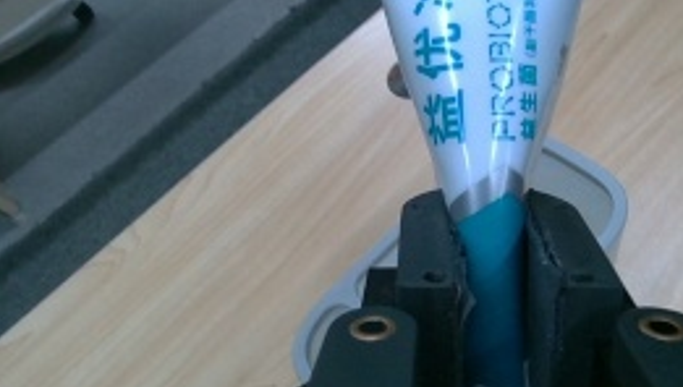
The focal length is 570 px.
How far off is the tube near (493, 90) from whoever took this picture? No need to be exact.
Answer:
87 millimetres
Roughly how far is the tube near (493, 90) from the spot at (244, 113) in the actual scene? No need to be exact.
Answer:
1392 millimetres
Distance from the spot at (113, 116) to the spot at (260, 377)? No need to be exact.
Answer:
1375 millimetres
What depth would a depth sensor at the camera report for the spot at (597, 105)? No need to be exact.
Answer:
382 millimetres
